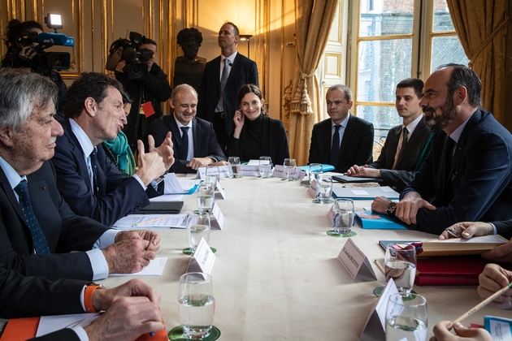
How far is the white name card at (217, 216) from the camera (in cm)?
194.1
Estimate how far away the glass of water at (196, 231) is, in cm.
158.9
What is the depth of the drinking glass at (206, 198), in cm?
202.0
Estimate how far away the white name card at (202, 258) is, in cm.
141.4
